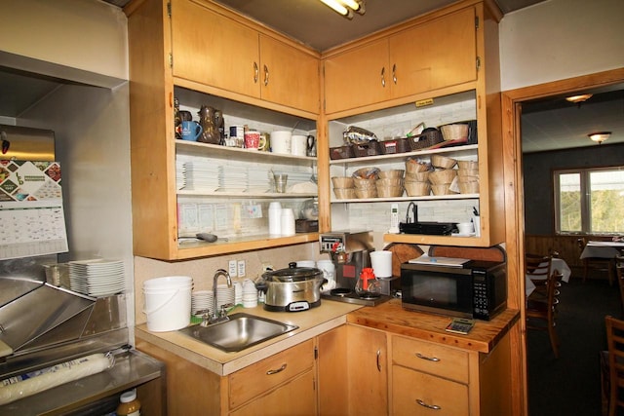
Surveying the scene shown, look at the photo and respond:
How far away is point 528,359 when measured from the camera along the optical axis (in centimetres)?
363

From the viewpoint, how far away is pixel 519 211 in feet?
7.32

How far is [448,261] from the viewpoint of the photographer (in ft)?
7.12

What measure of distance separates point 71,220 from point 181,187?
1173 millimetres

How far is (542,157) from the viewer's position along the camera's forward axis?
7914mm

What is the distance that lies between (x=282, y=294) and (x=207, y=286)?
0.50 meters

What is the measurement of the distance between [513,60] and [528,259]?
9.11 ft

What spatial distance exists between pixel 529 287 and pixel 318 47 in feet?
10.6

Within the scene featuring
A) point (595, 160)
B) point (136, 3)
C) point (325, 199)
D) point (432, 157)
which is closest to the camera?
point (136, 3)

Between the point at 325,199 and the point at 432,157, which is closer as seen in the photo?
the point at 432,157

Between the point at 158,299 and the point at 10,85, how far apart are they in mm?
1951

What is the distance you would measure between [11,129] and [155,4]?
1.45m

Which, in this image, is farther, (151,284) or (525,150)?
(525,150)

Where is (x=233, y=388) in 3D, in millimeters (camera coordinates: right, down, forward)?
(-335, 770, 1563)

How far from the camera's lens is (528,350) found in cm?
385

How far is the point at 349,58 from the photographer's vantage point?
2.52 m

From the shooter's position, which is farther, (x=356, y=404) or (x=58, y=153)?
(x=58, y=153)

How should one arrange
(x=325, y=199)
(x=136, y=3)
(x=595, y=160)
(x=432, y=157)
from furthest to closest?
(x=595, y=160) → (x=325, y=199) → (x=432, y=157) → (x=136, y=3)

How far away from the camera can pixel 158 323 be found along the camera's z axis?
1.91m

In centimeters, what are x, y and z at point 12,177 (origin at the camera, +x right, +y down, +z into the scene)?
(-192, -19, 234)

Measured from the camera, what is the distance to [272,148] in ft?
8.18

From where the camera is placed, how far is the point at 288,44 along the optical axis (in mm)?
2420

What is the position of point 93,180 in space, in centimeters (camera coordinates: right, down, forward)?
(-140, -17, 234)
